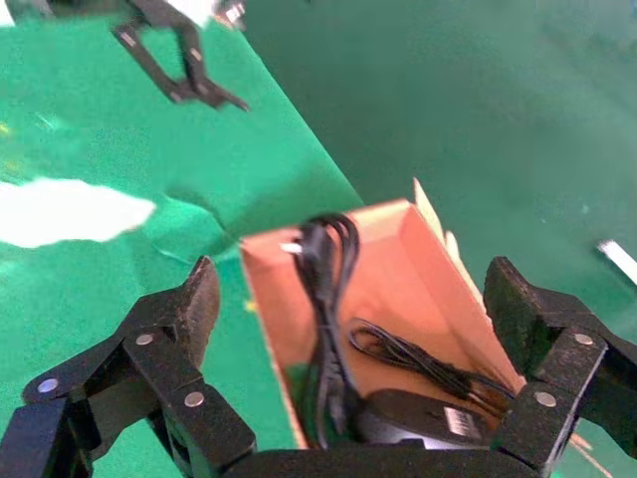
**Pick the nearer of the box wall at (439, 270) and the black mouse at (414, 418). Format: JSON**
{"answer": "black mouse"}

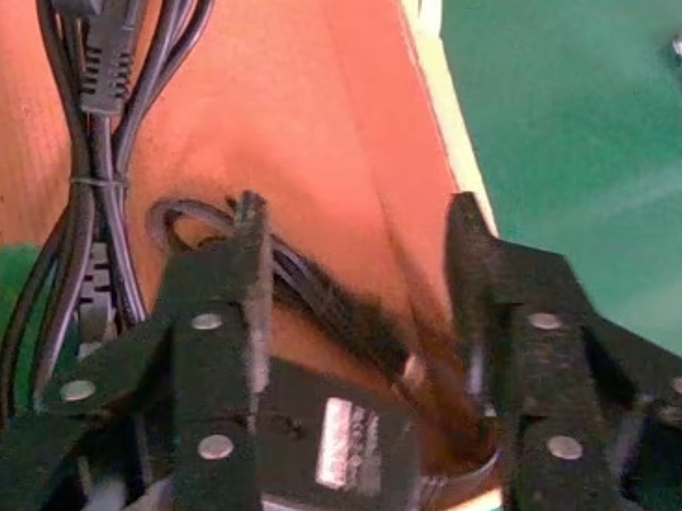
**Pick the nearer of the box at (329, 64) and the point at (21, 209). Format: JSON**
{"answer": "point at (21, 209)"}

